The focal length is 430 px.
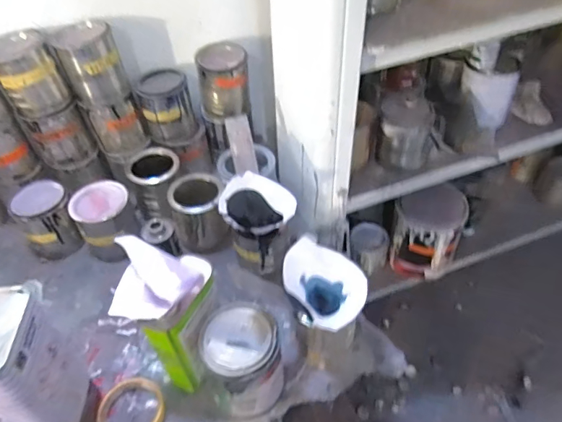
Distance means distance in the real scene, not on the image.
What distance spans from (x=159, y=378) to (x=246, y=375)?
0.704ft

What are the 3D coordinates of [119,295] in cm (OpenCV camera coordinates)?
(-19.7, 10.4, 52.9)

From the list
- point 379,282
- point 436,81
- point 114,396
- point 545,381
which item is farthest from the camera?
point 545,381

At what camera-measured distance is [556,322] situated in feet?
4.895

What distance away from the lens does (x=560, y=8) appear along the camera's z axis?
0.676 m

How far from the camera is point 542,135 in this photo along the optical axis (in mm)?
906

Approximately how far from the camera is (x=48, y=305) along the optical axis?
0.744 meters

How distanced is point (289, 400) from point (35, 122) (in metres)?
0.635

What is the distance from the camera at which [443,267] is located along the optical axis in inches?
42.68

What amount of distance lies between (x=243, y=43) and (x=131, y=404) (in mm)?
706

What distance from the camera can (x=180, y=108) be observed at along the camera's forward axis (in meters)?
0.844

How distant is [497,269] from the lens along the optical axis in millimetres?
1622

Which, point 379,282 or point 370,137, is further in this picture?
point 379,282

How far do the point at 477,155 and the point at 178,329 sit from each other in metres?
0.645

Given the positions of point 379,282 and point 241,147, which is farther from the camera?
point 379,282

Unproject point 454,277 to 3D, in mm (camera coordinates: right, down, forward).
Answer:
(654, 253, 1637)

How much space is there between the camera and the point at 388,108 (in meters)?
0.802

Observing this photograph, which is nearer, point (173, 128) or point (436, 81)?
point (173, 128)

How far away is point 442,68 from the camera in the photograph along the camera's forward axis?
0.933 metres

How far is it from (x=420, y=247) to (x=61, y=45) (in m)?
0.841

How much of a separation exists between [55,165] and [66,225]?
13.9 cm

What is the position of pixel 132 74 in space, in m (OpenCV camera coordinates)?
(-0.300, -0.277, 0.876)

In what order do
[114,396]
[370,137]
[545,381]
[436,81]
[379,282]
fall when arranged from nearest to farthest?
[114,396] < [370,137] < [436,81] < [379,282] < [545,381]
